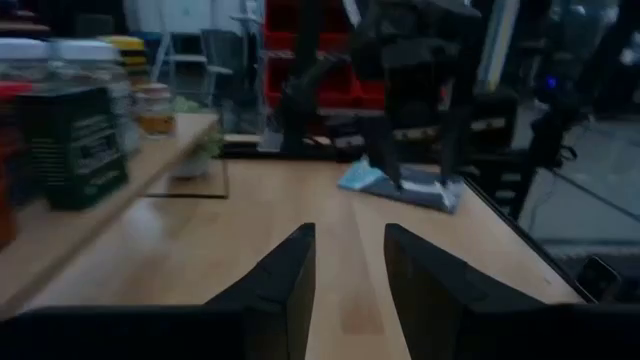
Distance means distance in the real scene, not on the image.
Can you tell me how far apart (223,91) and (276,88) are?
1564mm

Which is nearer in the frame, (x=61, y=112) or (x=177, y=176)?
(x=61, y=112)

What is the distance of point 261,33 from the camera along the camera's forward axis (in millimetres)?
1903

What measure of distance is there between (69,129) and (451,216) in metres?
0.51

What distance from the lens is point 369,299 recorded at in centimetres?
35.6

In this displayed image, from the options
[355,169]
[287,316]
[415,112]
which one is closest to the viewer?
[287,316]

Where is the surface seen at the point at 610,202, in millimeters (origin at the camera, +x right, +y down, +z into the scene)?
(2193, 145, 2440)

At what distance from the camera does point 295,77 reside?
2.188ft

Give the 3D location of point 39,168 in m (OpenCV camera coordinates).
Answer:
(-0.188, -0.010, 0.213)

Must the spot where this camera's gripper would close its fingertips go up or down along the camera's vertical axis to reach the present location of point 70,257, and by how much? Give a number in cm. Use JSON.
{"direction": "down", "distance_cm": 2.6}

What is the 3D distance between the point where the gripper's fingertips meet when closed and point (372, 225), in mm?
396

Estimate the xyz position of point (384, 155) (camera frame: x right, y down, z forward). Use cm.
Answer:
(5.9, -2.7, 30.8)

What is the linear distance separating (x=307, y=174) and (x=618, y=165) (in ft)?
12.81

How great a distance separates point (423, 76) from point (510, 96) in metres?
0.08

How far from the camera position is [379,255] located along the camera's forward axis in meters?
0.43

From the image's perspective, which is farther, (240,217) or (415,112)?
(240,217)

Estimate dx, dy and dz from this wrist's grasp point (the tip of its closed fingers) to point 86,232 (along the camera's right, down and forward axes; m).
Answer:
(-0.163, 0.013, 0.098)

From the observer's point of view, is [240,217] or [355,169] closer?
[240,217]

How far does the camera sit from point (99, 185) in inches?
9.32

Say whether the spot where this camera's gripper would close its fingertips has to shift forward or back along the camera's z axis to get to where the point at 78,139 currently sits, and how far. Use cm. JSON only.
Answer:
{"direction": "forward", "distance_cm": 10.4}

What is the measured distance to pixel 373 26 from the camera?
342mm

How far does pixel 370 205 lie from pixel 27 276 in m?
0.46

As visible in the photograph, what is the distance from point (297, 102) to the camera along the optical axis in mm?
671

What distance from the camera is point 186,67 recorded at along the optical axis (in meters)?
3.94

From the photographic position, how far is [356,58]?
0.35m

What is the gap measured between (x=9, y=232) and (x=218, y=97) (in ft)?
10.77

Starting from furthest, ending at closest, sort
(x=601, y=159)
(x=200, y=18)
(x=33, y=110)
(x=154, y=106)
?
(x=200, y=18) > (x=601, y=159) > (x=154, y=106) > (x=33, y=110)
